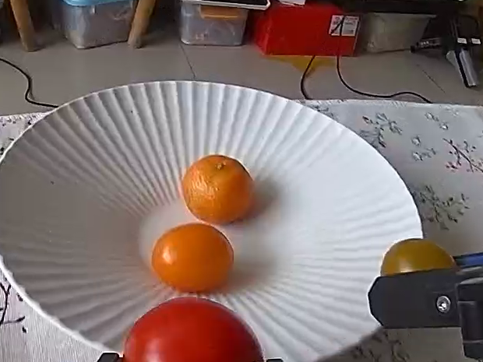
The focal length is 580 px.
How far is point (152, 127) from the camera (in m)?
0.335
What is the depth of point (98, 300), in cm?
23.7
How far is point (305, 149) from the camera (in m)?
0.331
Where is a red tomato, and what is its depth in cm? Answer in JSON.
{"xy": [189, 341], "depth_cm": 14.1}
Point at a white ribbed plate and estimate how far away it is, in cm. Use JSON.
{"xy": [85, 190], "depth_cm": 29.8}
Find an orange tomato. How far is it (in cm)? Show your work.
Pixel: (193, 256)
Opposite edges: (151, 258), (232, 258)
Size in pixels = 232 - 151 = 81 px
Actual size ≈ 3.7 cm
Depth = focal length · actual size / size in pixels = 580 · 3.7 / 81 = 26.5 cm
